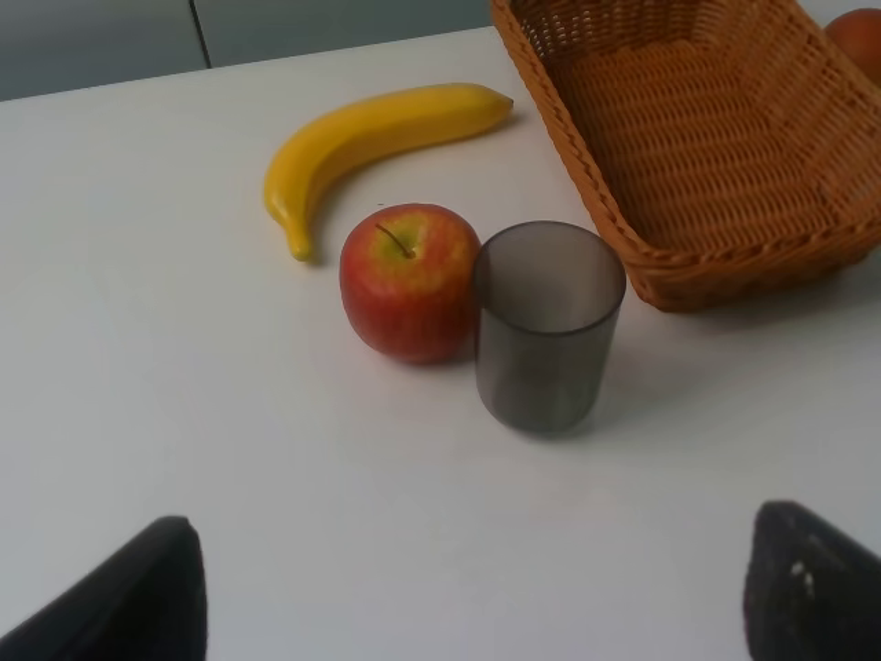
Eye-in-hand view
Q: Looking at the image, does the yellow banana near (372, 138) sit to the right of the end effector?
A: no
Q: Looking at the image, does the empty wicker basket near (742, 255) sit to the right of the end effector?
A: yes
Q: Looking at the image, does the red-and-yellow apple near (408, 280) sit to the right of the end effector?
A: no
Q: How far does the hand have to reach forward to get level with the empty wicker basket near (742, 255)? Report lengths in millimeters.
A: 294 millimeters
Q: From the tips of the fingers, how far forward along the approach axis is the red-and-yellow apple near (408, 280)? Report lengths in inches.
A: 11.3 inches
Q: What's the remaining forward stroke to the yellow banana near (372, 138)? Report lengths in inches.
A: 17.5 inches
